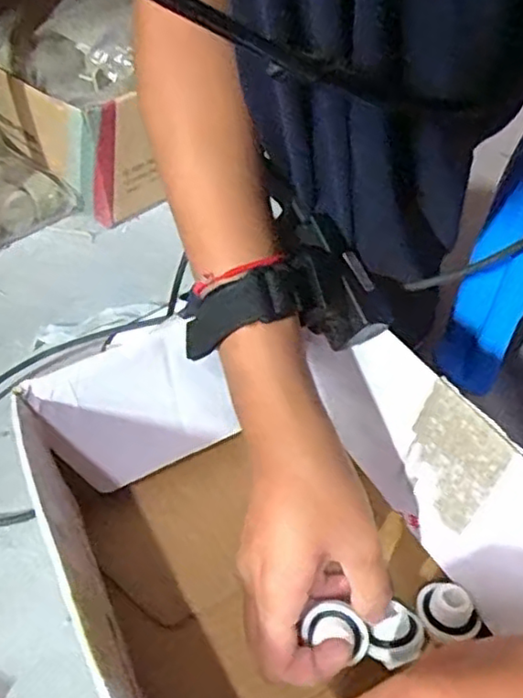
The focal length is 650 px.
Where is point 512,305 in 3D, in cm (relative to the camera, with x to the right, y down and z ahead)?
(15.9, -2.8, 42.3)

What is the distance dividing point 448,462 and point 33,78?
1.671ft

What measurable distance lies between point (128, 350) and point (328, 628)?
18.1 centimetres

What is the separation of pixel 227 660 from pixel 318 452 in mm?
131

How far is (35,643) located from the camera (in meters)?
0.362

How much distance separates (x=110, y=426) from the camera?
1.256 ft

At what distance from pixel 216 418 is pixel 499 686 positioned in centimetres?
25.4

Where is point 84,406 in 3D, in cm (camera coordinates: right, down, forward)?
(-10.0, 3.2, 36.1)

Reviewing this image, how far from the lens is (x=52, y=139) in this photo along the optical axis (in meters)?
0.648

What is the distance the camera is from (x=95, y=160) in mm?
596

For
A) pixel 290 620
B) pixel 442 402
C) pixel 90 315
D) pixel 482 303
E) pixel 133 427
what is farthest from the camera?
pixel 90 315

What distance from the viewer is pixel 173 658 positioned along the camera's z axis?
1.136 ft

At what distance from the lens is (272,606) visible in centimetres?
30.3

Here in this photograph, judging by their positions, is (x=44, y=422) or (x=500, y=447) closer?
(x=500, y=447)

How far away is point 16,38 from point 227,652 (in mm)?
578

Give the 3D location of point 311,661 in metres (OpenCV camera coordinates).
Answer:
(0.023, 0.148, 0.310)

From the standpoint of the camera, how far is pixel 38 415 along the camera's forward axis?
0.351m

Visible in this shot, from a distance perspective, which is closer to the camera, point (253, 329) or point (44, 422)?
point (253, 329)

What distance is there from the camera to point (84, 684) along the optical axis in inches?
13.66

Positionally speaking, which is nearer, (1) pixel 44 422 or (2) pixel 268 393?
(2) pixel 268 393

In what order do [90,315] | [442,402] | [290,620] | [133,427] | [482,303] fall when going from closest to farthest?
[290,620]
[442,402]
[133,427]
[482,303]
[90,315]

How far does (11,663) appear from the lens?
0.355m

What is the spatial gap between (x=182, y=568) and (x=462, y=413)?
0.605 feet
